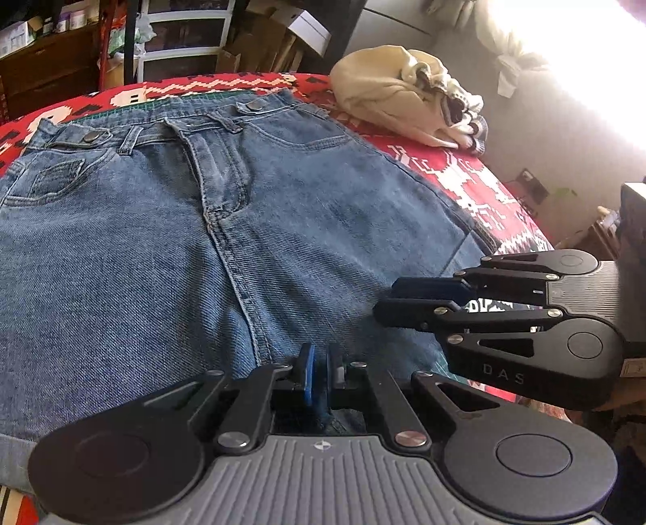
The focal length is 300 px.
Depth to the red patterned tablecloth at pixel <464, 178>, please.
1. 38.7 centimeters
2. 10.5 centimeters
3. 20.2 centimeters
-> 1
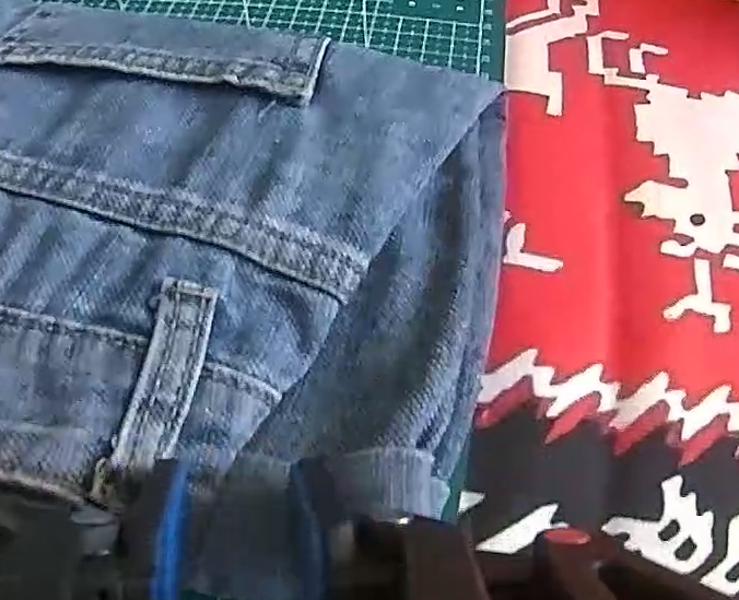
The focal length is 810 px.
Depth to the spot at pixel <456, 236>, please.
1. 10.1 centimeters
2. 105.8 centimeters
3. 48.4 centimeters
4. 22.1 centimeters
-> 4
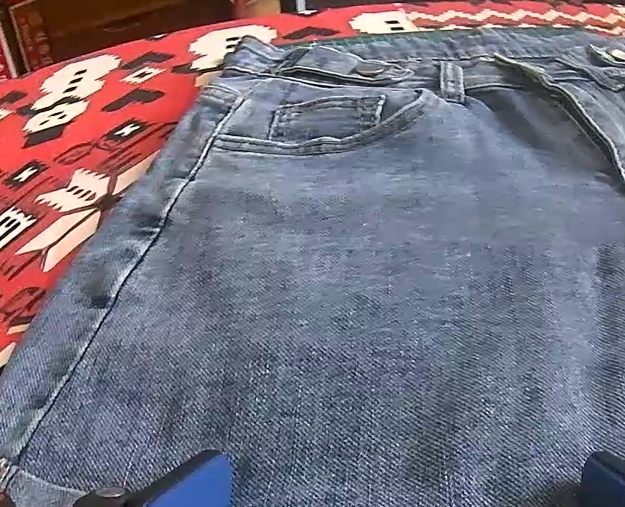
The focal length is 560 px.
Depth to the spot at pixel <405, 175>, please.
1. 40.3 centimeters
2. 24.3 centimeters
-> 2
